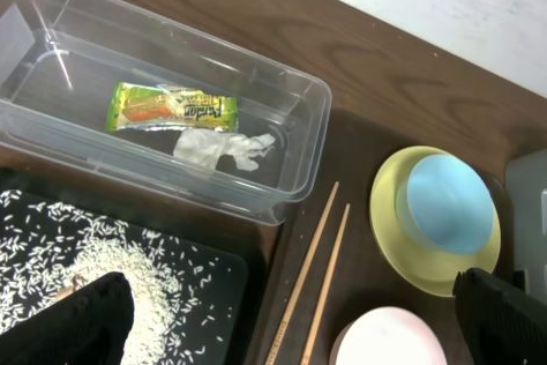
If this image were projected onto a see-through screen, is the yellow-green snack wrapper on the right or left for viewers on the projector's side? left
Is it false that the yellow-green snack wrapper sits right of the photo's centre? yes
